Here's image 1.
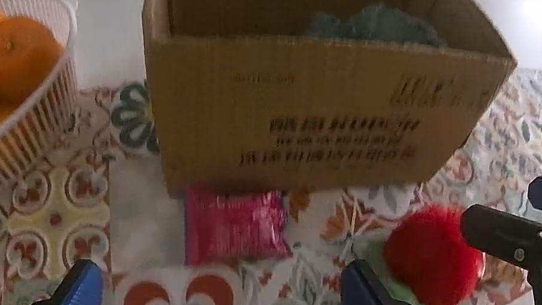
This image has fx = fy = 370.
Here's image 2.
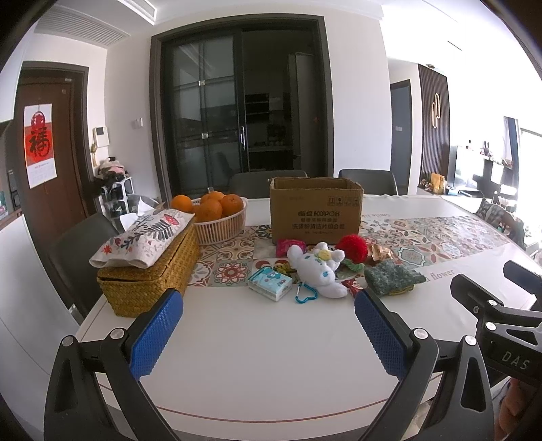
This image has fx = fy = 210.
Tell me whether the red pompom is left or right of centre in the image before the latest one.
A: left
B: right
B
